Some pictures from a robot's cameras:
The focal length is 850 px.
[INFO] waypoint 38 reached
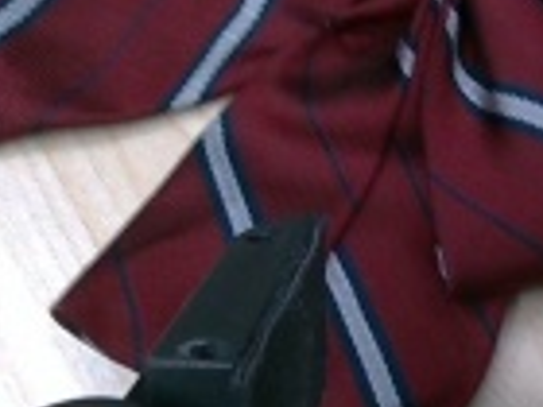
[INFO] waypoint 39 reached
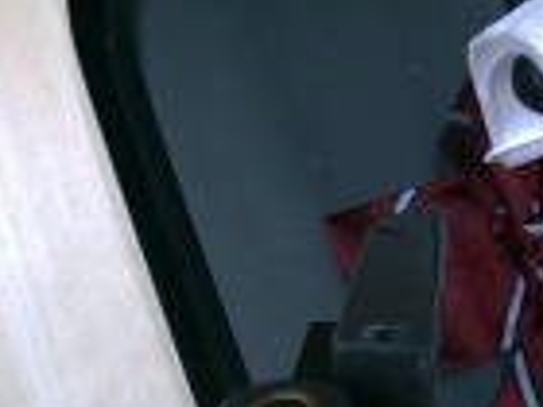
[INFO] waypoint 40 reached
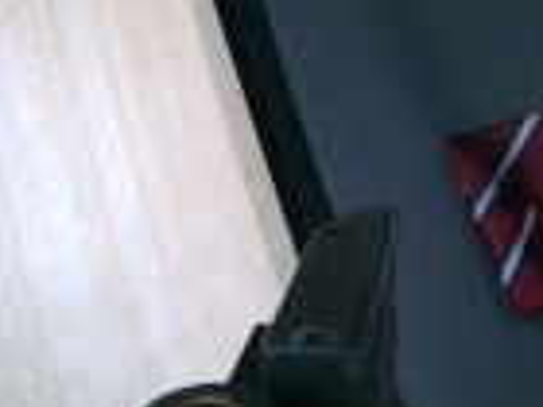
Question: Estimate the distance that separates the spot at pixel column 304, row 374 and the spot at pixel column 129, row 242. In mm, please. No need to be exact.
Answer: 226

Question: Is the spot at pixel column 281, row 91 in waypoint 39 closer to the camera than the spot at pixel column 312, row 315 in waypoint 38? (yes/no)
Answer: No.

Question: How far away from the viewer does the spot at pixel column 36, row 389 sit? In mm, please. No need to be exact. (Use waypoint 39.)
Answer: 301

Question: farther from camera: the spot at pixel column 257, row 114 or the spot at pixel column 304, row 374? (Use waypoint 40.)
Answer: spot at pixel column 257, row 114

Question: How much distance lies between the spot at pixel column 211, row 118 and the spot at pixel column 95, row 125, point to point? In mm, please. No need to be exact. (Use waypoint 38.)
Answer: 22

